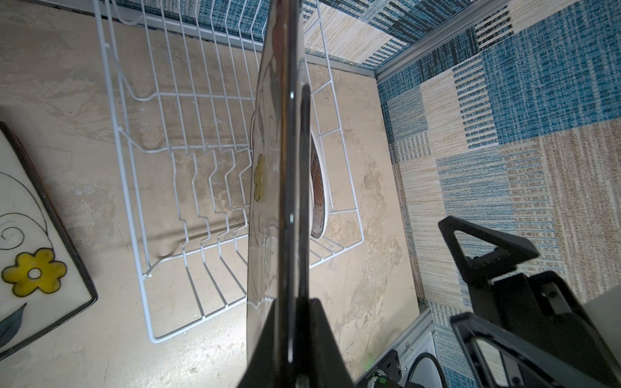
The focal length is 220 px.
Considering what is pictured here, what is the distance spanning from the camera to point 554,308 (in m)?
0.189

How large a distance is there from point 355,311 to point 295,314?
1.747 feet

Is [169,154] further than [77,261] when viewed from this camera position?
Yes

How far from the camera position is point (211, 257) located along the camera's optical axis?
356mm

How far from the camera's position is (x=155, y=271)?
1.024ft

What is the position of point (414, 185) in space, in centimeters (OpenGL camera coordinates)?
(36.5, 0.9, -69.3)

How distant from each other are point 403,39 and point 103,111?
2.247ft

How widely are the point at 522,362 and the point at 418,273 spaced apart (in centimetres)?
65.5

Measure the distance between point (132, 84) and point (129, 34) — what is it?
7.5cm

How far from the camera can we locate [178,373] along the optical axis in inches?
12.30

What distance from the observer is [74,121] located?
0.284 meters

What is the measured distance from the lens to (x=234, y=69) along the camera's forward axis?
416 mm

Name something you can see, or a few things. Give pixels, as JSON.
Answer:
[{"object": "white wire dish rack", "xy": [160, 151]}]

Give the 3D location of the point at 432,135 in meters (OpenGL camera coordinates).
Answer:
(0.386, 0.146, -0.631)

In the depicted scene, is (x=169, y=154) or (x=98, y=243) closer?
(x=98, y=243)

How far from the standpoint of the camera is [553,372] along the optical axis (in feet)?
0.399

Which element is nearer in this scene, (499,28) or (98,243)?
(98,243)

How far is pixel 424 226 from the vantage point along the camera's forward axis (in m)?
0.684
